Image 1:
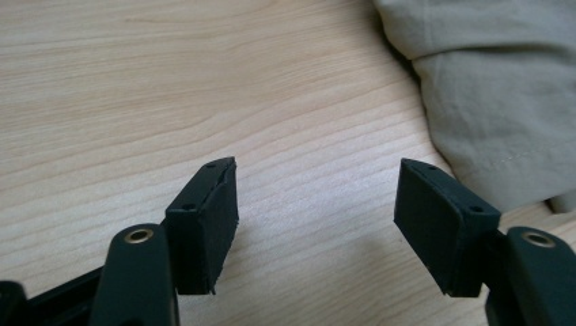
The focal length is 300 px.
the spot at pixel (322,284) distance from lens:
105 millimeters.
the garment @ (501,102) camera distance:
129 millimeters.
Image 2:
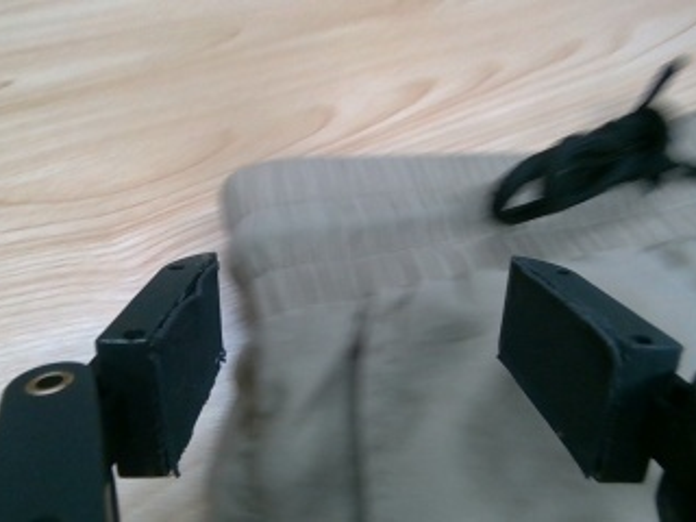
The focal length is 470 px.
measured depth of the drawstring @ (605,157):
162 millimeters.
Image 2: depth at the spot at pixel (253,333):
126 millimeters.
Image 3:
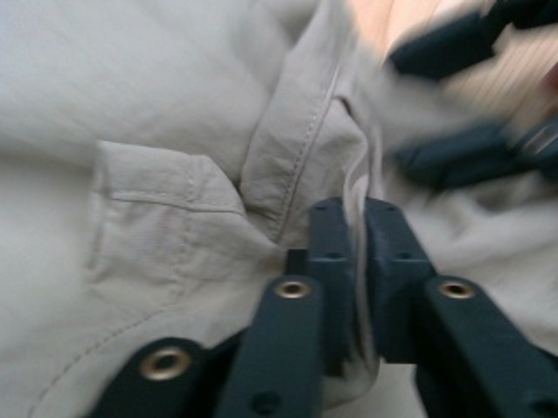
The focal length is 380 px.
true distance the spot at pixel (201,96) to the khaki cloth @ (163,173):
37 millimeters.
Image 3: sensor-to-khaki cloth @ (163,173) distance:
115 millimeters.
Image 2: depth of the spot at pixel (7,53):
192 millimeters.
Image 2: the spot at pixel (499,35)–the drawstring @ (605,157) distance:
109 millimeters.
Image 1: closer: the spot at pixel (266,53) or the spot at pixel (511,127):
The spot at pixel (511,127).
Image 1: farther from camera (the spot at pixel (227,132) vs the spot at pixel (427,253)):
The spot at pixel (227,132).
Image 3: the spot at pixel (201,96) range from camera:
136 millimeters.
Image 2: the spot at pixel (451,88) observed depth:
213 millimeters.
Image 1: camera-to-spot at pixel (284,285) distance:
104 millimeters.
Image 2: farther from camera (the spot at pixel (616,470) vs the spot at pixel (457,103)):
The spot at pixel (457,103).
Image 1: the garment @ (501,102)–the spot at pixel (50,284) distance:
190 millimeters.
